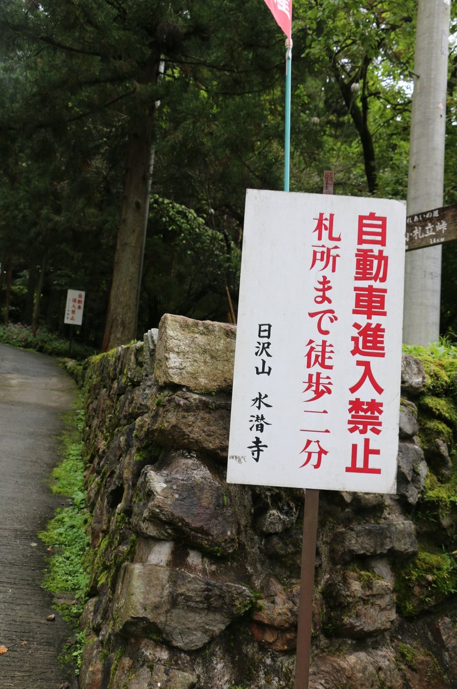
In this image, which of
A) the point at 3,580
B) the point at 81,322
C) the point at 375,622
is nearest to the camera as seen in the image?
the point at 375,622

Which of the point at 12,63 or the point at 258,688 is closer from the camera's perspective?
the point at 258,688

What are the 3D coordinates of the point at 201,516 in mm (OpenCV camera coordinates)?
(-128, 824, 2869)

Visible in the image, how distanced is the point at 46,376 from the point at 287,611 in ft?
38.8

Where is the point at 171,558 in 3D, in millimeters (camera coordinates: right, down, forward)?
(-271, 1014, 2838)

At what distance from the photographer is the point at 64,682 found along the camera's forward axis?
3.12 meters

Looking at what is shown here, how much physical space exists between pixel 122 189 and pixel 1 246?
30.1 feet

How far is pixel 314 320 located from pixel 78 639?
7.86ft

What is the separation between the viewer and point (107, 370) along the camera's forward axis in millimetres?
6562

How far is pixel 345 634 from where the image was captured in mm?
2922

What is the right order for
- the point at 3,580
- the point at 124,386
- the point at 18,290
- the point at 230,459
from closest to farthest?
the point at 230,459, the point at 3,580, the point at 124,386, the point at 18,290

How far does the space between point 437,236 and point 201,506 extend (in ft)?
8.31

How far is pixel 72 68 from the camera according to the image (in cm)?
923

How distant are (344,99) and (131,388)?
39.4ft

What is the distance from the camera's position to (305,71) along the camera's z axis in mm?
10906

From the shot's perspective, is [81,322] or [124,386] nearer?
[124,386]

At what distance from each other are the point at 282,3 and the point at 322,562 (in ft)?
13.7

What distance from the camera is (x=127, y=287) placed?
10414 millimetres

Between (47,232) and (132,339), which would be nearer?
(132,339)

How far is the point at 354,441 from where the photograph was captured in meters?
2.52

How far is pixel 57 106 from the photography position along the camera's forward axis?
988cm

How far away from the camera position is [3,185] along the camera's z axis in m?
21.3

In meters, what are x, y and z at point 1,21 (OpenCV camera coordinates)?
(-3.38, -4.81, 8.92)
